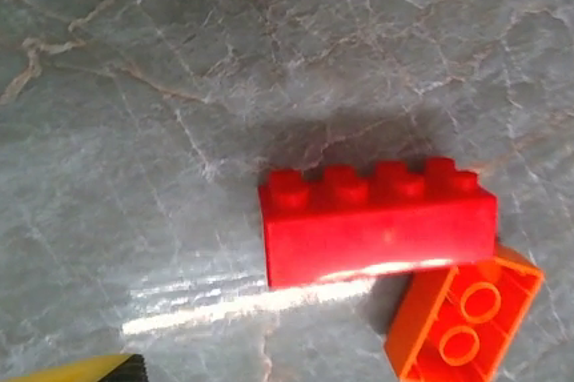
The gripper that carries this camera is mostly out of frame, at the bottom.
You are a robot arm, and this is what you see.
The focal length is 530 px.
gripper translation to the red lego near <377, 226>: right 2 mm, up 3 mm, forward 49 mm
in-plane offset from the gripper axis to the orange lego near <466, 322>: right 31 mm, down 40 mm
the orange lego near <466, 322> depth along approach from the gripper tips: 63 mm
